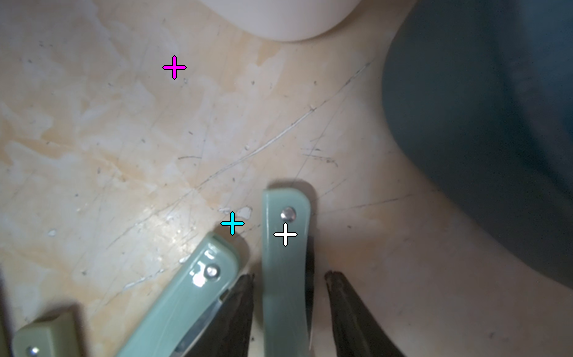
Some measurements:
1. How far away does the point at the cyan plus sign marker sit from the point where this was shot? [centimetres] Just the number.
10.0
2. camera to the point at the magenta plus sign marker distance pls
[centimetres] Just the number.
9.6
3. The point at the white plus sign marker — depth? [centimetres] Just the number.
9.2
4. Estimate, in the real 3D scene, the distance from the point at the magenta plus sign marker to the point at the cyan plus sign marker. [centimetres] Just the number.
7.4
